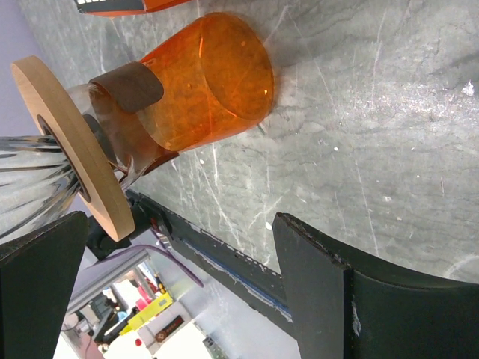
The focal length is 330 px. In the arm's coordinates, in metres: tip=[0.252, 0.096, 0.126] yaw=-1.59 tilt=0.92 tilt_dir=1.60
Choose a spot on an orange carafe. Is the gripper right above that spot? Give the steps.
Orange carafe: at (209, 63)
Spot straight below the gripper: (340, 113)
Offset right in the image ≈ -0.070 m
Offset up in the image ≈ 0.015 m
Image right, in the arm's axes = (cos(yaw), sin(yaw)) = (cos(-1.59), sin(-1.59)) = (-0.019, -1.000)
Image up, in the arm's axes = (-sin(yaw), cos(yaw)) = (1.000, -0.019)
Move = offset right * image right + offset up * image up = -0.070 * (-0.019, -1.000) + 0.015 * (1.000, -0.019) = (0.016, 0.070) m
New position = tip + move = (0.252, 0.096) + (0.016, 0.070) = (0.268, 0.166) m
Length of the move = sqrt(0.016^2 + 0.070^2) = 0.072 m
Lined up (within 0.02 m)? 0.072 >= 0.02, so no
